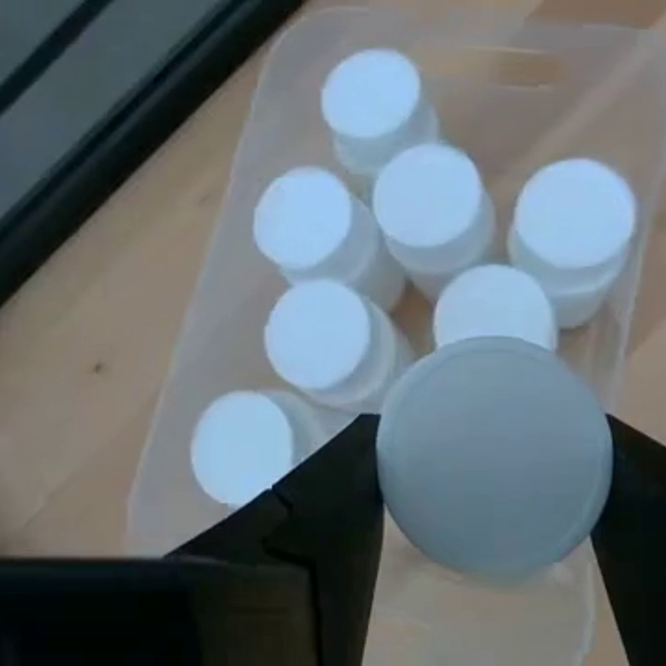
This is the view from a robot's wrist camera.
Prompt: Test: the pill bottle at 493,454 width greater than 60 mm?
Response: no

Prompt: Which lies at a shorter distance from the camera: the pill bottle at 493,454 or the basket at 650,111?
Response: pill bottle

